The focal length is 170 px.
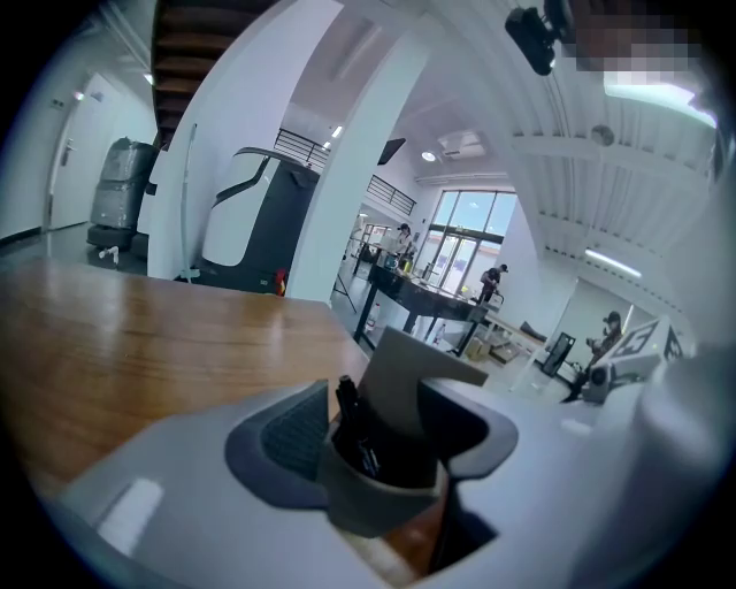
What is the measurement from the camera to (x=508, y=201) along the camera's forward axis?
173.98 inches

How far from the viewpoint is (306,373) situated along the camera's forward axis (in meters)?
0.248

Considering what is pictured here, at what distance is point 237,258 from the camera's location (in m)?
0.963

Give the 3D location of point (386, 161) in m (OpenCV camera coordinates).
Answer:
(0.139, -1.142, 1.278)

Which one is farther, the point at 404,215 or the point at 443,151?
the point at 404,215

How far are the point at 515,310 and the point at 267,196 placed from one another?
543.8 centimetres

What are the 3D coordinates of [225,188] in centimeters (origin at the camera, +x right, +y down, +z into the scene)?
(-91.9, -67.4, 80.8)

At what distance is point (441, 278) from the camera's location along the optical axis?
20.728 feet

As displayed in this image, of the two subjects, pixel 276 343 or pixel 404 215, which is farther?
pixel 404 215

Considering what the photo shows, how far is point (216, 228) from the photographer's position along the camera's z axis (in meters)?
0.861

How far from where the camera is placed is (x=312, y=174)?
3.187 feet

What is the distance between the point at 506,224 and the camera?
14.689 ft

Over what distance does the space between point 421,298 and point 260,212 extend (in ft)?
3.647

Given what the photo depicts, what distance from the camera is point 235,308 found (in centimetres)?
31.9

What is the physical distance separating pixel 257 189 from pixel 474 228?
6524mm

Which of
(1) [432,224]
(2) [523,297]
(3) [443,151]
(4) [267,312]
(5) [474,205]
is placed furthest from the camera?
(1) [432,224]

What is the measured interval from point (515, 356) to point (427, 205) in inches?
259.01
